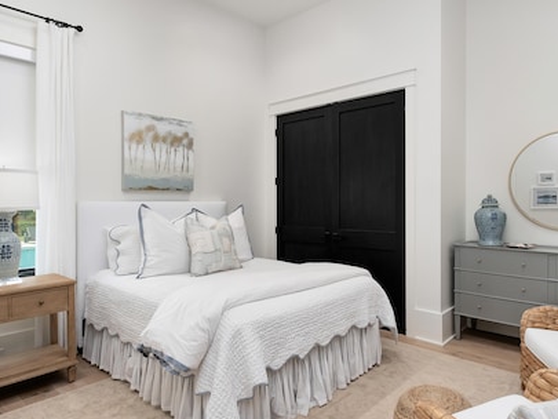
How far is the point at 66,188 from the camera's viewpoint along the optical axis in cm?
323

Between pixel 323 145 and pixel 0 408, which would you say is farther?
pixel 323 145

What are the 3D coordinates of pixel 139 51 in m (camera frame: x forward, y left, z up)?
(3.81, 1.29, 1.47)

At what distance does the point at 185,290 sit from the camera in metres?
2.51

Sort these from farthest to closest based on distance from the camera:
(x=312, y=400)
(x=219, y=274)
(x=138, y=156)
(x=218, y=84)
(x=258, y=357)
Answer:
(x=218, y=84) > (x=138, y=156) > (x=219, y=274) > (x=312, y=400) > (x=258, y=357)

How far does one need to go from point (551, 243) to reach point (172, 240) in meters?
3.25

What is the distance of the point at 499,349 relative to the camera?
338cm

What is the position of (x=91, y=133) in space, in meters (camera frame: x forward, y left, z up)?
(3.50, 1.58, 0.65)

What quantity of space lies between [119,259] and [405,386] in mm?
2319

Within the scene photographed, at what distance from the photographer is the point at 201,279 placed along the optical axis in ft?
9.64

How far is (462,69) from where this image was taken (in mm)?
3845

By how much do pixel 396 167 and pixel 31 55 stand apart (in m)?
3.17

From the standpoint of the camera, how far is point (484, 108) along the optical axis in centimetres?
382

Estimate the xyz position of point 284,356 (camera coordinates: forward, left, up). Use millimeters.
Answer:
(2287, -35, -826)

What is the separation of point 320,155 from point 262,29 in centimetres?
185

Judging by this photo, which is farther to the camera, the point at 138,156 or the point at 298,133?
the point at 298,133

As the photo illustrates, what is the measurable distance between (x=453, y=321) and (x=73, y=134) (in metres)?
3.66

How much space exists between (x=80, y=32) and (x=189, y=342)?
2774mm

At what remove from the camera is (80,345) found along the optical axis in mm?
3363

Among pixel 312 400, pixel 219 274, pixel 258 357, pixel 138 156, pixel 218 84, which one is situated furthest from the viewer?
pixel 218 84

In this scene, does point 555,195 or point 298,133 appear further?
point 298,133

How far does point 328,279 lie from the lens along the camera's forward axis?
9.37 ft

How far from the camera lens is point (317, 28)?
14.5ft
